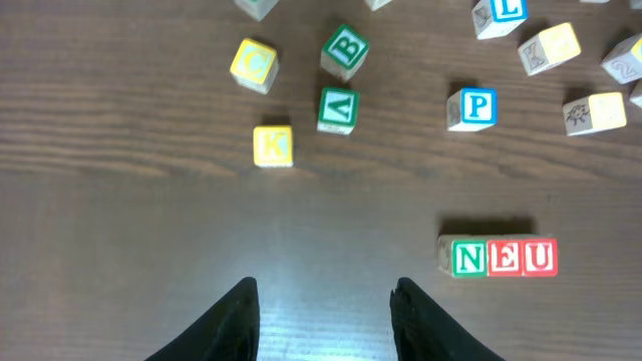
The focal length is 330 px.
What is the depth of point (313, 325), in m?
0.29
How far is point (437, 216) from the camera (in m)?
0.30
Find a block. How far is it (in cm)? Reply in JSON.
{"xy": [552, 48], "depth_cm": 27.7}
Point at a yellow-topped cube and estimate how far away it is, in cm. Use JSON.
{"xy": [273, 135], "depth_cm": 26.3}
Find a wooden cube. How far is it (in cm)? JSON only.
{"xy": [255, 64], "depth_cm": 26.6}
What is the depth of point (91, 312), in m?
0.28
